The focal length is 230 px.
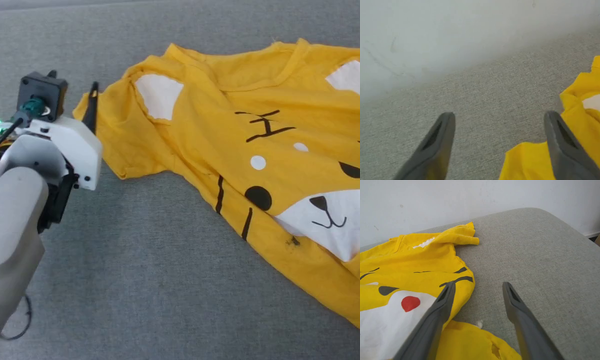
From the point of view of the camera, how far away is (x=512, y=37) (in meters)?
0.386

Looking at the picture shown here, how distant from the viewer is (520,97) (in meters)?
0.225

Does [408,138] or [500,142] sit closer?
[500,142]

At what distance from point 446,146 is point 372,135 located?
0.183 metres

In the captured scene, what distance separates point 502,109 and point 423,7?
20.7 centimetres

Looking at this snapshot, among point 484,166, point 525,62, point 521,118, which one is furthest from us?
point 525,62

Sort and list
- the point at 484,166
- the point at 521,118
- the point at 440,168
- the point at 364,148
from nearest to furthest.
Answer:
the point at 440,168
the point at 484,166
the point at 521,118
the point at 364,148

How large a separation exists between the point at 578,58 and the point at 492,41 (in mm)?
175

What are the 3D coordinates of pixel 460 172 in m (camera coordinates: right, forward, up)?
(-0.015, 0.186, -0.066)

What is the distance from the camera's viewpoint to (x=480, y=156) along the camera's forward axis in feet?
0.626

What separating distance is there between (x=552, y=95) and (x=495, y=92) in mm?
58

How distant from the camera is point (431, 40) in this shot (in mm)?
378

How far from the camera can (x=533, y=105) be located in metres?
0.214

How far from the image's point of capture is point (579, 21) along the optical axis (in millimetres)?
373

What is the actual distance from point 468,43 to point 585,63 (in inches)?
8.20

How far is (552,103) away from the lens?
0.209 m

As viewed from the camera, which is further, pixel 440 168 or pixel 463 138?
pixel 463 138

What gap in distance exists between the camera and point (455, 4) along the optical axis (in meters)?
0.336

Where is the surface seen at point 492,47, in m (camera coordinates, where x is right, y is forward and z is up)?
(0.022, 0.399, 0.074)

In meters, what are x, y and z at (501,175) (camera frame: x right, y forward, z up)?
(0.016, 0.169, -0.063)

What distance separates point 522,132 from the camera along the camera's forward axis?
195 mm

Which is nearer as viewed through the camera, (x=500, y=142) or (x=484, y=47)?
(x=500, y=142)
